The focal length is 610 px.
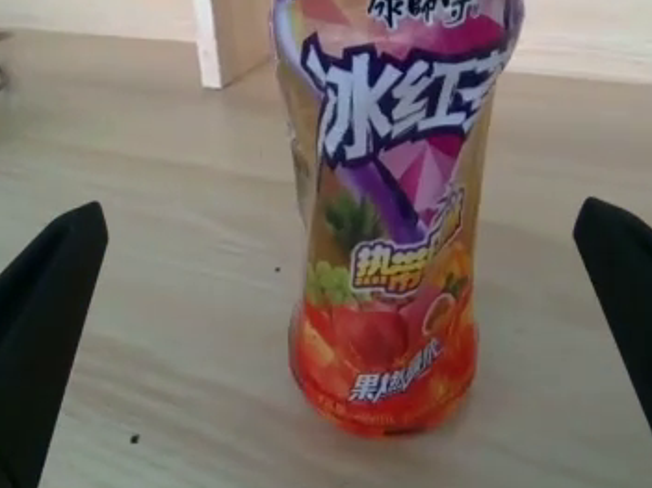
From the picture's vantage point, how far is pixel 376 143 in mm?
140

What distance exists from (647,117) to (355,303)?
31.5 centimetres

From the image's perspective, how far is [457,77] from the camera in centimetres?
13.2

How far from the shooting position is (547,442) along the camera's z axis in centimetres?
20.3

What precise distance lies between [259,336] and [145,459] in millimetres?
67

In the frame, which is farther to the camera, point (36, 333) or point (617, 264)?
point (617, 264)

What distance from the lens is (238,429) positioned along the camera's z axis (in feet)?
0.69

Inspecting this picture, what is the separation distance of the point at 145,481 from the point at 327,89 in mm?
139

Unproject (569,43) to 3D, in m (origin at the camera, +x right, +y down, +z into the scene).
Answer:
(0.175, -0.144, 0.444)

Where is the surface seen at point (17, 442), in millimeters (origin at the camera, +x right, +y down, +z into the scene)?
(-42, 27, 80)

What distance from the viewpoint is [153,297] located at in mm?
271

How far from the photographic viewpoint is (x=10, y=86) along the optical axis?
20.87 inches

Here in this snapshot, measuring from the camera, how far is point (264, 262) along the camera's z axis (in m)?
0.29

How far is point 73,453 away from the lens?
8.02 inches

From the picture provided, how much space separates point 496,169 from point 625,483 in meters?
0.20

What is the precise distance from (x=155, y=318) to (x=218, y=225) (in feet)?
0.24

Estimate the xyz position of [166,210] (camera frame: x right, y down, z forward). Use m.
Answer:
(-0.088, -0.018, 0.334)

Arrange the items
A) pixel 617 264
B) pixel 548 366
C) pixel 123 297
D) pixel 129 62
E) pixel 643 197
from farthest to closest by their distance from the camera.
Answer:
pixel 129 62 → pixel 643 197 → pixel 123 297 → pixel 548 366 → pixel 617 264

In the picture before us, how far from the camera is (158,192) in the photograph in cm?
35.3

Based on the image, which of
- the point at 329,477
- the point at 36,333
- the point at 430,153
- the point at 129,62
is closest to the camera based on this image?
the point at 36,333

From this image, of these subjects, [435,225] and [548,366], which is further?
[548,366]

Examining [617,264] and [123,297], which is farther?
[123,297]

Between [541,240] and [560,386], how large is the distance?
92mm
